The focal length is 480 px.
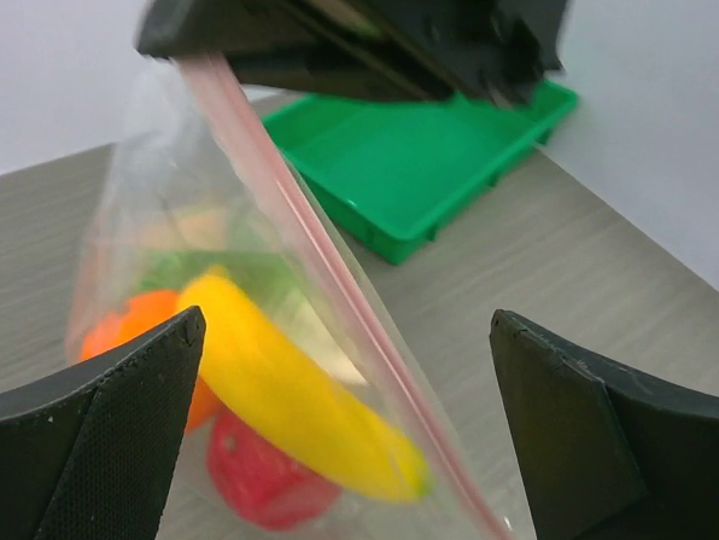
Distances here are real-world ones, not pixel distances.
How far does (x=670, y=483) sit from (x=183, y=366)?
0.373ft

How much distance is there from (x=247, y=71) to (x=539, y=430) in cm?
11.7

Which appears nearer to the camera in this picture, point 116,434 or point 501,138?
point 116,434

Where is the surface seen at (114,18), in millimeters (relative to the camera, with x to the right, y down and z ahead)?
(-275, -281, 525)

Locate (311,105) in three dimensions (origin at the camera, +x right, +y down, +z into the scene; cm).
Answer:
(-6.0, -20.9, 60.0)

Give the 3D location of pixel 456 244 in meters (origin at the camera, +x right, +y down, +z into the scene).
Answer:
(0.109, -0.029, 0.530)

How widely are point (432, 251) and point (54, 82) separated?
0.471 meters

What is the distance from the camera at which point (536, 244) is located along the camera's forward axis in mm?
535

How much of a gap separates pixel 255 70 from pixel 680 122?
1.865ft

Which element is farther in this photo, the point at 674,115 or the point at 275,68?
the point at 674,115

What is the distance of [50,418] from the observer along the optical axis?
74 millimetres

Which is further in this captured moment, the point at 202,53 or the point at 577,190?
the point at 577,190

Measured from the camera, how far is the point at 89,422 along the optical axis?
8.5cm

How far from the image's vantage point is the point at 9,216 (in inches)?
20.79

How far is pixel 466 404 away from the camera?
41.6 cm

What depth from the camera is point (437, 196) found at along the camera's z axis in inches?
22.55

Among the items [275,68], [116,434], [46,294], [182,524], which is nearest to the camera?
[116,434]

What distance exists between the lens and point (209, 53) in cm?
11.8

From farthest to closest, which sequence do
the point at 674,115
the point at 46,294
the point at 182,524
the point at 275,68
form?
the point at 674,115
the point at 46,294
the point at 182,524
the point at 275,68

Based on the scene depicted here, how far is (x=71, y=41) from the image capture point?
1.702 ft

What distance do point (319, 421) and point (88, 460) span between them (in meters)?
0.124

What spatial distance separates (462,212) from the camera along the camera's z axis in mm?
561

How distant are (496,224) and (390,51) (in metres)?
0.484
